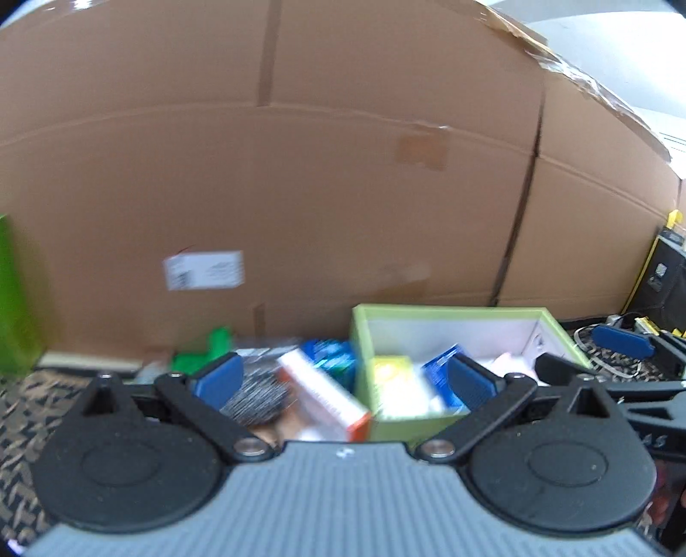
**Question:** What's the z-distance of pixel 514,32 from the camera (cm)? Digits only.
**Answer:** 27.8

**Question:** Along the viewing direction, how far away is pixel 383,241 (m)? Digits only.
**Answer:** 0.374

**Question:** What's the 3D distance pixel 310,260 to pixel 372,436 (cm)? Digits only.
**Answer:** 20.0

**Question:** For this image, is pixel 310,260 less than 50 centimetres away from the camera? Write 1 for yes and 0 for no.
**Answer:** 1

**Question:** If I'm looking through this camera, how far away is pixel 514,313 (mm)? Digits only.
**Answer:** 412

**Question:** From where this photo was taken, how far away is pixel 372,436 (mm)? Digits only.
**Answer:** 264

